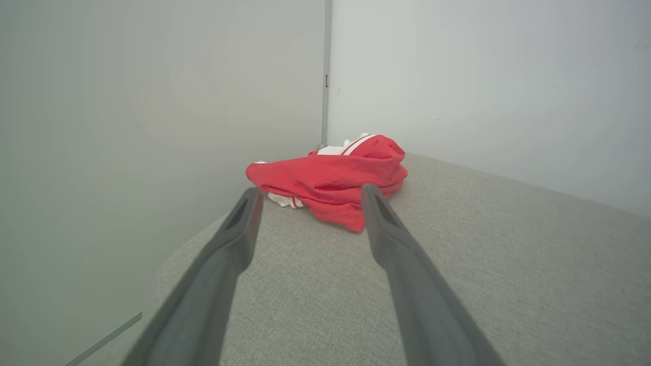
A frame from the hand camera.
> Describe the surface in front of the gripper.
It is a plain grey surface with a fine, fabric-like texture, bordered by pale upright panels.
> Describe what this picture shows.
A crumpled red and white piece of fabric lies on a grey surface in front of pale panels, with two dark gripper fingers reaching toward it.
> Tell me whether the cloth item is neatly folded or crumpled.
It is crumpled in a loose heap.
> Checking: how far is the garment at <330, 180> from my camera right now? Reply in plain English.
Relative to the camera, the garment at <330, 180> sits at a depth of 31.5 cm.
